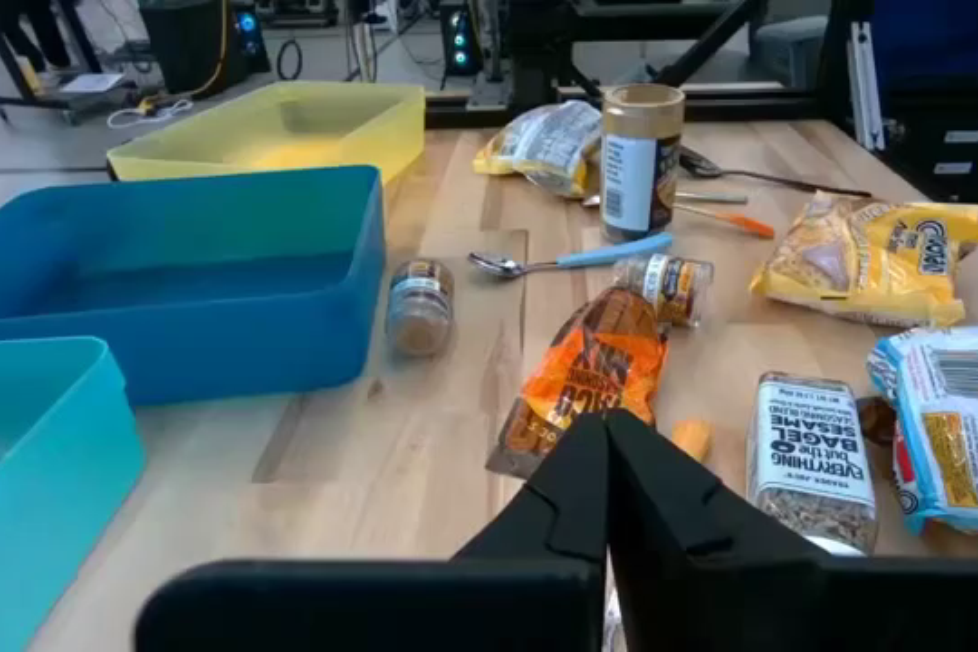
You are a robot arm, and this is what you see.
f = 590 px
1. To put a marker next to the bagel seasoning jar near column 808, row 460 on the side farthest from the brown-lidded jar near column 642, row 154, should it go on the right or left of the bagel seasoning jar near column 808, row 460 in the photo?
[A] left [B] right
[B]
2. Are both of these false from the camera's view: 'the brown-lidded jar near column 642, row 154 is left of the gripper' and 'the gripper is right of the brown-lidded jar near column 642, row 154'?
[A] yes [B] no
[A]
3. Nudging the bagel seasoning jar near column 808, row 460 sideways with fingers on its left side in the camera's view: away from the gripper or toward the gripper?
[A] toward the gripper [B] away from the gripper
[B]
